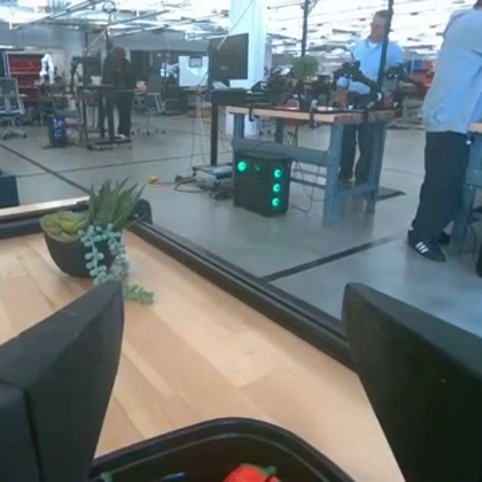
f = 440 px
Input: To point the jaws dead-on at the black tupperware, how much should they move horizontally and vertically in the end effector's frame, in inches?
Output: 0 in left, 6 in down
